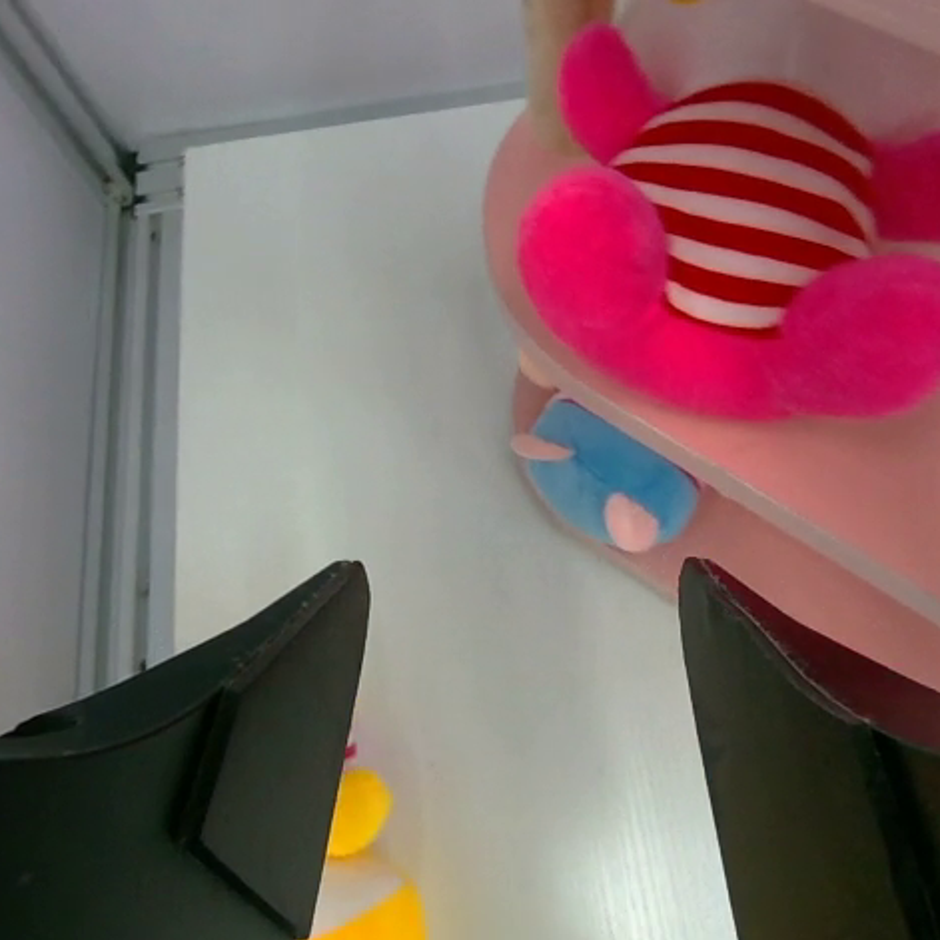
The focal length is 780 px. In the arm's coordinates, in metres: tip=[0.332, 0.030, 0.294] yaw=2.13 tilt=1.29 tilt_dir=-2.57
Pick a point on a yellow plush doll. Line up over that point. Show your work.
Yellow plush doll: at (370, 917)
Going straight down, the gripper lands at: (558, 735)
Gap right in the picture ~ -0.074 m
Gap up in the picture ~ -0.077 m
Picture right, in the arm's axes = (cos(yaw), sin(yaw)) = (cos(2.13), sin(2.13)) = (-0.531, 0.848)
Picture up, in the arm's axes = (-sin(yaw), cos(yaw)) = (-0.848, -0.531)
Move = gap right * picture right + gap up * picture up = -0.074 * (-0.531, 0.848) + (-0.077) * (-0.848, -0.531) = (0.105, -0.022) m
Goal = tip + move = (0.332, 0.030) + (0.105, -0.022) = (0.437, 0.008) m
Distance to move = sqrt(0.105**2 + (-0.022)**2) = 0.107 m
Lined up before moving (within 0.02 m)? 0.107 >= 0.02, so no
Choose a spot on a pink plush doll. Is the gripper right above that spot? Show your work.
Pink plush doll: at (707, 264)
Going straight down, the gripper lands at: (558, 735)
Gap right in the picture ~ 0.047 m
Gap up in the picture ~ 0.091 m
Picture right, in the arm's axes = (cos(yaw), sin(yaw)) = (cos(2.13), sin(2.13)) = (-0.531, 0.848)
Picture up, in the arm's axes = (-sin(yaw), cos(yaw)) = (-0.848, -0.531)
Move = gap right * picture right + gap up * picture up = 0.047 * (-0.531, 0.848) + 0.091 * (-0.848, -0.531) = (-0.102, -0.008) m
Goal = tip + move = (0.332, 0.030) + (-0.102, -0.008) = (0.230, 0.022) m
Distance to move = sqrt((-0.102)**2 + (-0.008)**2) = 0.102 m
Lined up (within 0.02 m)? 0.102 >= 0.02, so no
